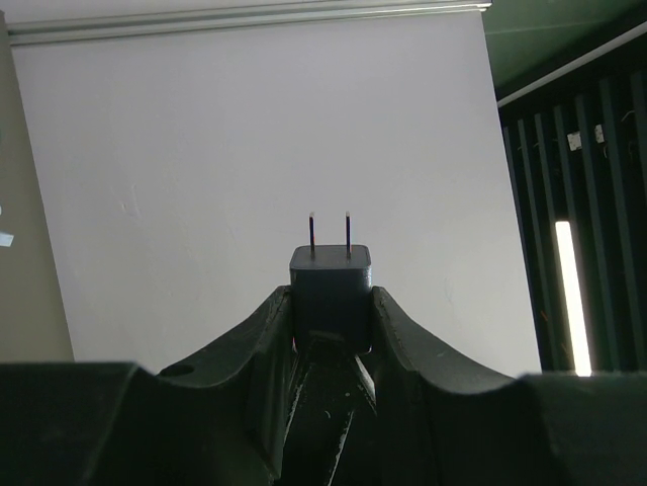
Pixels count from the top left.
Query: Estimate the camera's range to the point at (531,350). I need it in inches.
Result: The depth is 34.7 inches.
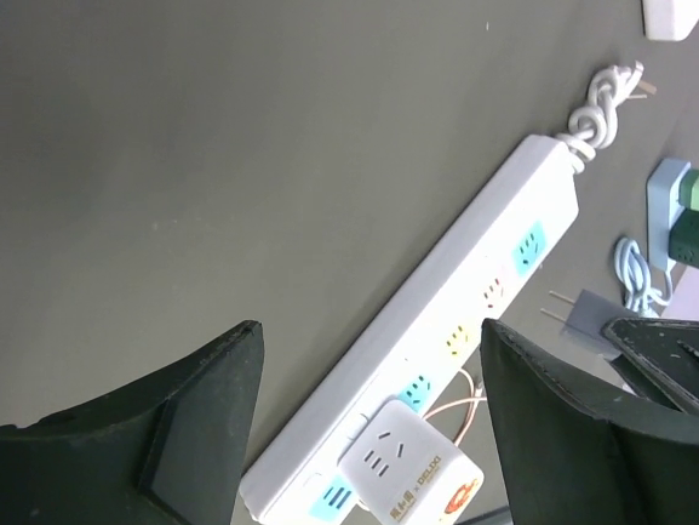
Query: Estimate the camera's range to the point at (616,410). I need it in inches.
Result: The depth is 3.0 inches.
